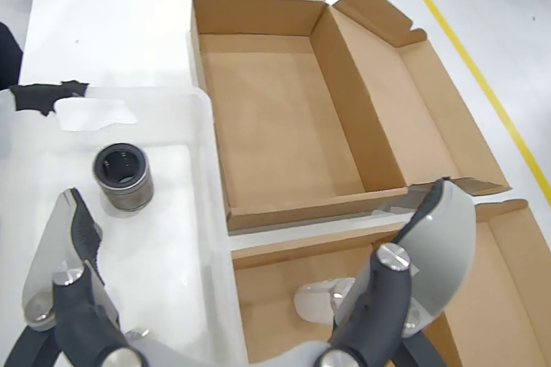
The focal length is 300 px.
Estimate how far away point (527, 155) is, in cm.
135.6
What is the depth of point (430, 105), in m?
0.503
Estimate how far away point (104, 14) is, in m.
0.442
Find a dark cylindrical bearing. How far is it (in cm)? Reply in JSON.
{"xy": [121, 169], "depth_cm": 30.5}
